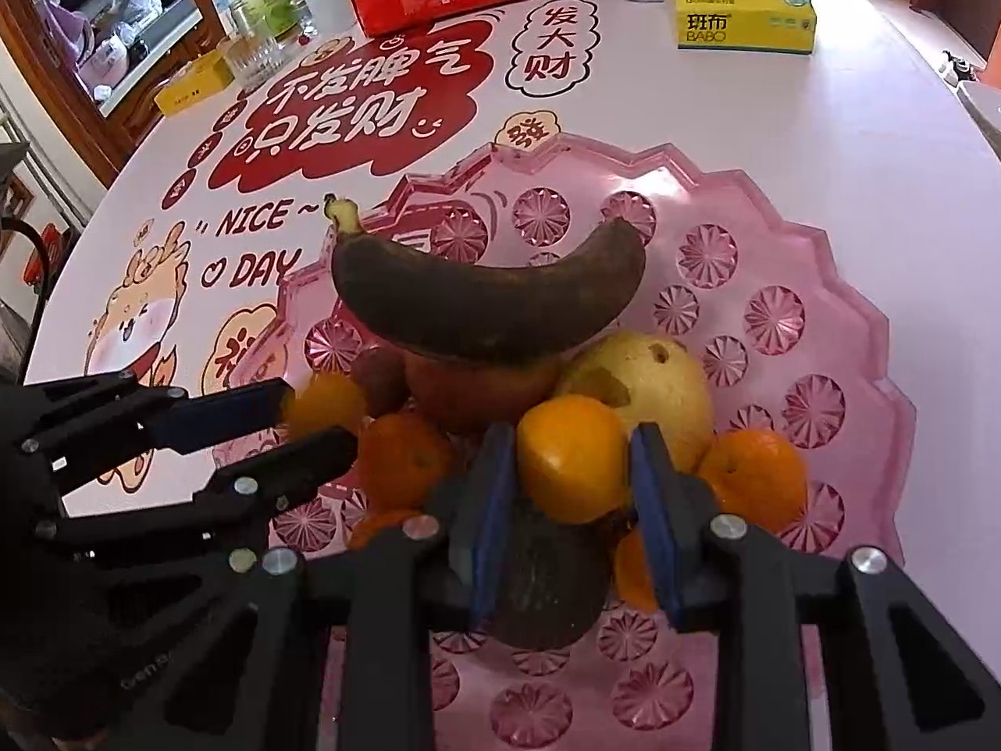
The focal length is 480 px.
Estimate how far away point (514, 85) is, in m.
0.378
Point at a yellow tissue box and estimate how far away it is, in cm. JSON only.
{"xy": [742, 17], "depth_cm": 34.1}
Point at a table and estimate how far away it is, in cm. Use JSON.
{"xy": [883, 126], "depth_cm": 30.6}
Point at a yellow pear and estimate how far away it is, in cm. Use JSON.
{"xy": [649, 384], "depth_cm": 16.3}
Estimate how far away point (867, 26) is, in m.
0.397
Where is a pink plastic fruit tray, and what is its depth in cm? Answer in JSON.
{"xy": [821, 290], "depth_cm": 17.3}
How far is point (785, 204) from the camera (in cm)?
27.5
